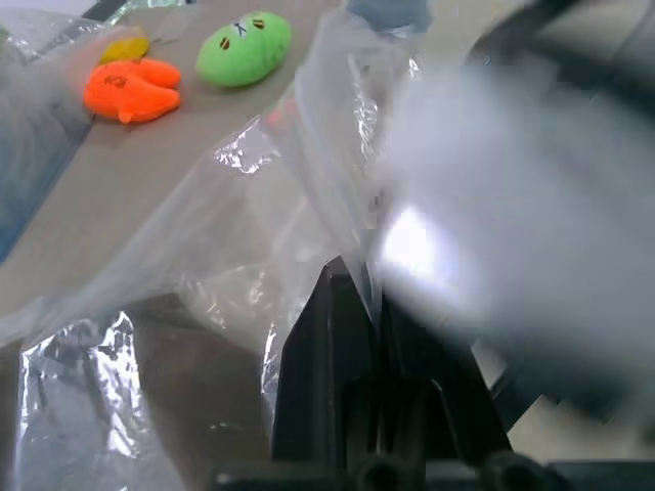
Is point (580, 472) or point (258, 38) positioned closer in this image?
point (580, 472)

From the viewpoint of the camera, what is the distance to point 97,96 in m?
0.394

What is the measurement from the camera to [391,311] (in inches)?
2.69

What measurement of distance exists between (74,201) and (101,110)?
0.380ft

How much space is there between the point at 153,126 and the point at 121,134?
0.115 feet

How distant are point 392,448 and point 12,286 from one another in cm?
32.0

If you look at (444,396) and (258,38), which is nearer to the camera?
(444,396)

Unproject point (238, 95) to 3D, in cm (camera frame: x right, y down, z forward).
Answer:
(-8.2, -14.2, 37.7)

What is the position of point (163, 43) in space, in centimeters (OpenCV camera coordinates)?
(-21.1, -26.3, 51.4)

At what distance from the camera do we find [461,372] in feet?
0.202

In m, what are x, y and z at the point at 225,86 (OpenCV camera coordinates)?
(-0.097, -0.154, 0.386)

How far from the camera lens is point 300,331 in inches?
2.65

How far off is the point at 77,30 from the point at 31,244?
0.236 m

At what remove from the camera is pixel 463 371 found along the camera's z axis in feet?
0.203

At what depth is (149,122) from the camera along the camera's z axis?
1.283 feet

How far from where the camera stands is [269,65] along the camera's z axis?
14.88 inches

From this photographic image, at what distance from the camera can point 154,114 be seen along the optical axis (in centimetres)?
38.9

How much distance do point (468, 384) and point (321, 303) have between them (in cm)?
2.7

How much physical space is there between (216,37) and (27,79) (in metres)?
0.172

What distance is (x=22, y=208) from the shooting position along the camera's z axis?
327 millimetres
